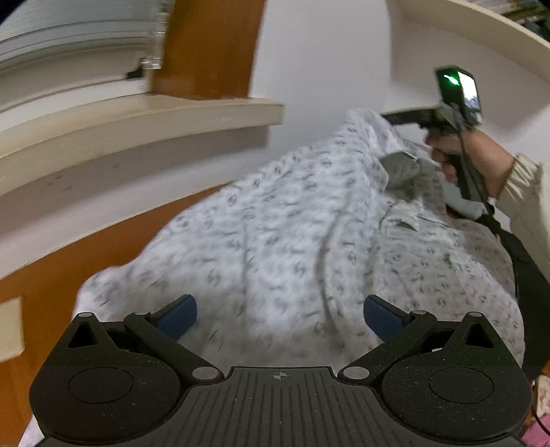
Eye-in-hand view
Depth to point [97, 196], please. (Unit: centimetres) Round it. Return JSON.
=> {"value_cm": 20}
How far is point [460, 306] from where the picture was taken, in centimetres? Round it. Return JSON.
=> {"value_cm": 20}
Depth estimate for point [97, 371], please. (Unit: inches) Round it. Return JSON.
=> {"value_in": 2}
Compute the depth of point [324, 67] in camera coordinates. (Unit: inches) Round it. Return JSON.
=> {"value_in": 15}
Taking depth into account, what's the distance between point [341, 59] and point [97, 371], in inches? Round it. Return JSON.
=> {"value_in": 21}
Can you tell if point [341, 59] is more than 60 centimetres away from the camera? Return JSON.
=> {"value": false}
